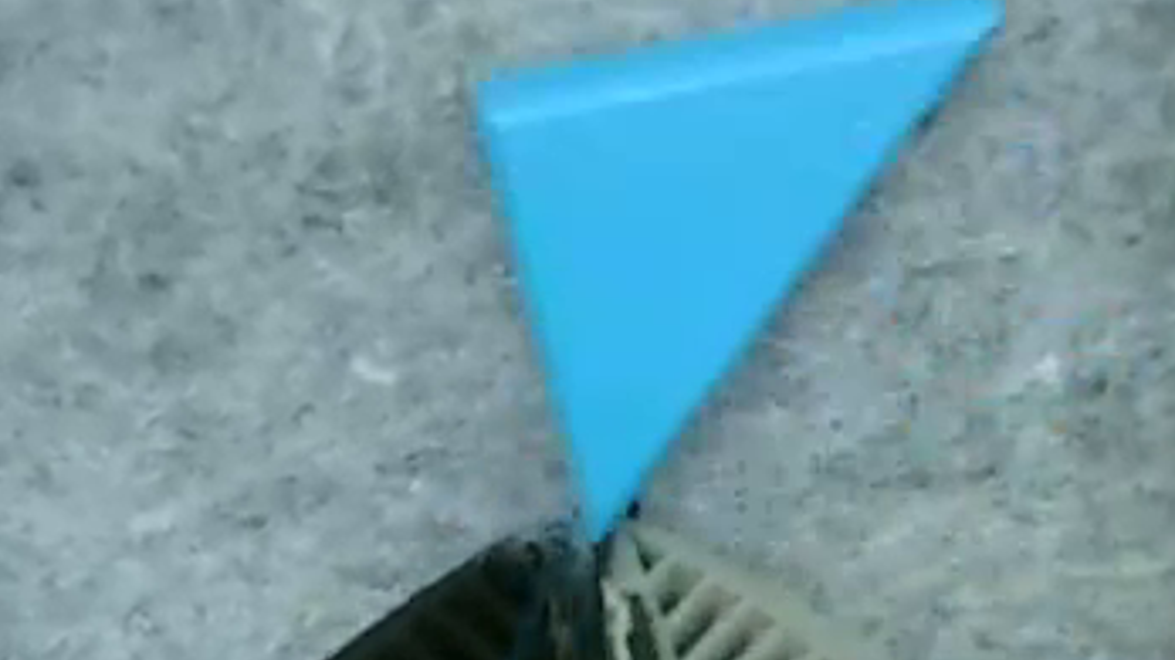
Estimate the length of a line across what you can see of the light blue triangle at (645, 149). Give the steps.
Actual span ~ 2.2 cm
Endpoints: (535, 64), (800, 269)
Apparent span = sqrt((800 - 535)**2 + (269 - 64)**2) = 335 px
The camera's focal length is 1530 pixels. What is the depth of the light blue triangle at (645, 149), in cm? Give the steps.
Distance = focal length * actual span / apparent span = 1530 * 2.2 / 335 = 10.0 cm
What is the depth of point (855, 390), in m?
0.116
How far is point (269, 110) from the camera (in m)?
0.108
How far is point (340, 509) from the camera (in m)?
0.121
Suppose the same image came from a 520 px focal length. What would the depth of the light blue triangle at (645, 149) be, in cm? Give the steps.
Distance = focal length * actual span / apparent span = 520 * 2.2 / 335 = 3.4 cm
